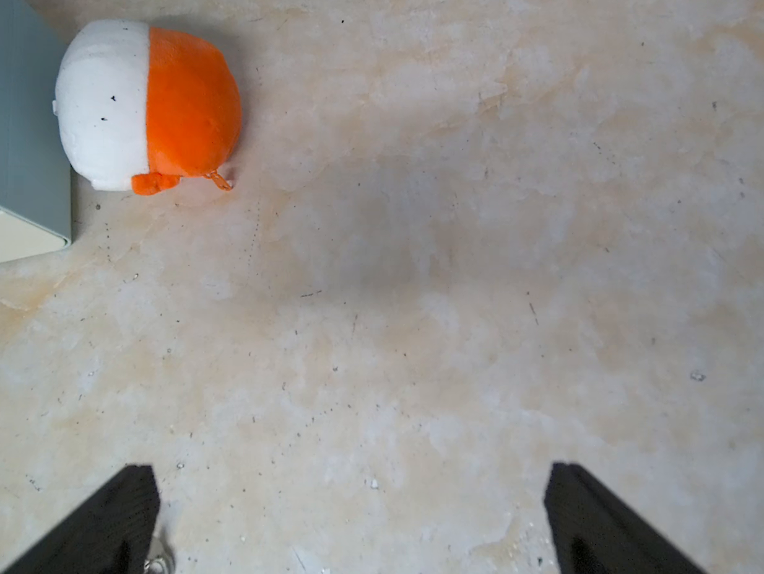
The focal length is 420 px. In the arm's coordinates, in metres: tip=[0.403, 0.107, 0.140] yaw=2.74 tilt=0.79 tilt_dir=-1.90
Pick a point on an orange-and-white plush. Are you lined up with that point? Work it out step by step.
Orange-and-white plush: pixel (149, 103)
Where the gripper would land if lowered straight down: (350, 444)
Error right in the image ~ -0.099 m
Error up in the image ~ 0.150 m
Image right, in the arm's axes = (cos(yaw), sin(yaw)) = (cos(2.74), sin(2.74)) = (-0.920, 0.391)
Image up, in the arm's axes = (-sin(yaw), cos(yaw)) = (-0.391, -0.920)
Move = error right * image right + error up * image up = -0.099 * (-0.920, 0.391) + 0.150 * (-0.391, -0.920) = (0.032, -0.177) m
Goal = tip + move = (0.403, 0.107) + (0.032, -0.177) = (0.435, -0.070) m
Distance to move = sqrt(0.032**2 + (-0.177)**2) = 0.180 m
Lined up (within 0.02 m)? 0.180 >= 0.02, so no
